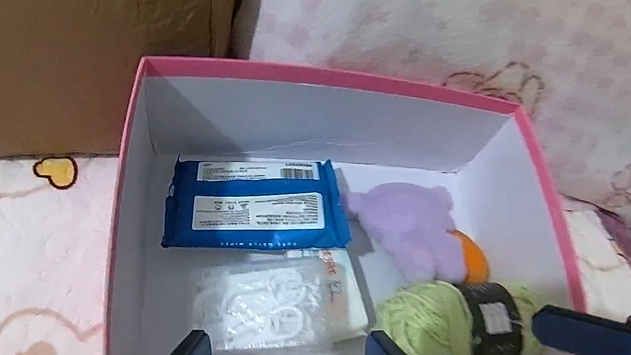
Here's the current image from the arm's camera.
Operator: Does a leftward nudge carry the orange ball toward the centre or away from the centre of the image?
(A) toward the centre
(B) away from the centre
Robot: A
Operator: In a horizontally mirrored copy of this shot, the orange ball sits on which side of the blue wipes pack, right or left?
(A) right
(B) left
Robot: B
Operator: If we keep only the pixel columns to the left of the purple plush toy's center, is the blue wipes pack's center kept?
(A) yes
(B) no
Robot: A
